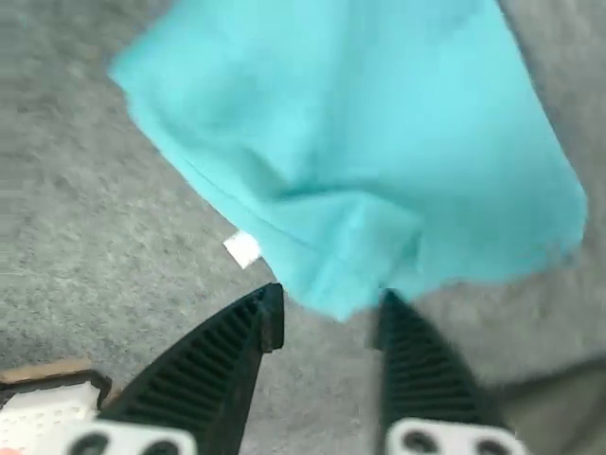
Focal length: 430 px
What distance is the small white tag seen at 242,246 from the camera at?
Maybe 23 centimetres.
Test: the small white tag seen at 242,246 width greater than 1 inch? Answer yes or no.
No
